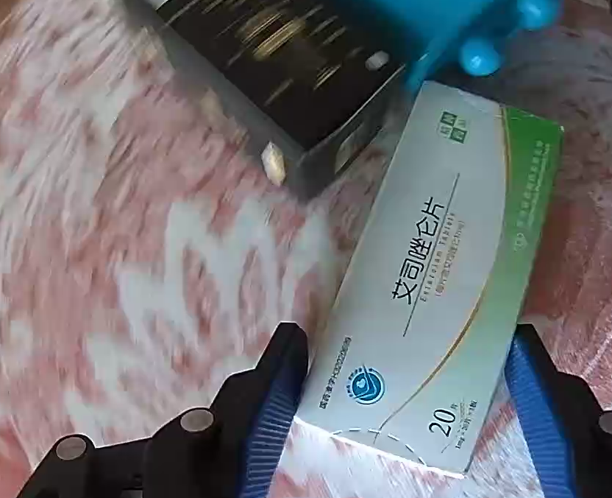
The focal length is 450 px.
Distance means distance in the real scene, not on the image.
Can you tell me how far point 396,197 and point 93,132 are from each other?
0.110 meters

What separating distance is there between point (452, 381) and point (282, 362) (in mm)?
44

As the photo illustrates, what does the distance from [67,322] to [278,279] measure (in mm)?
75

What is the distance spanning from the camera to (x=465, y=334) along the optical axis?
0.111 m

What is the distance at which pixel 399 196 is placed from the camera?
0.392ft

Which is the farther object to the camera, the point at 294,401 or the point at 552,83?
the point at 552,83

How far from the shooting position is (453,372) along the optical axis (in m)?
0.110

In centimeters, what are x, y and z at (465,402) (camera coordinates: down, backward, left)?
(4.1, -10.8, -4.0)

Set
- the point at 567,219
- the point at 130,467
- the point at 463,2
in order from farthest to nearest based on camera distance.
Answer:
the point at 567,219 → the point at 463,2 → the point at 130,467

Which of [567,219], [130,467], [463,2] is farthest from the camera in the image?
[567,219]

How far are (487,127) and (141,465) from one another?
123 millimetres

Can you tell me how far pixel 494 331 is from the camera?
0.363 ft

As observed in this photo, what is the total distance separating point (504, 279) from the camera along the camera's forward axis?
0.369 feet

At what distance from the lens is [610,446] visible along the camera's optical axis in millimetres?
62

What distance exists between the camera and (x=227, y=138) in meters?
0.144

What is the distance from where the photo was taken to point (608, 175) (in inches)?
5.19

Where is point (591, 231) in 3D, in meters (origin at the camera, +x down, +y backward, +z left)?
(-0.005, -0.129, -0.094)

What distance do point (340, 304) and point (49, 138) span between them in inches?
4.94

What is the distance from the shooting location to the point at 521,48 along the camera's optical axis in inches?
5.61

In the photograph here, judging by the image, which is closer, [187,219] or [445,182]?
[445,182]

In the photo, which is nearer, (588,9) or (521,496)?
(521,496)

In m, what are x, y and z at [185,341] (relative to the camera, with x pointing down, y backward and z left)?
(0.028, -0.134, 0.037)

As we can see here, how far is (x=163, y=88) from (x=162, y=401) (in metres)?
0.104
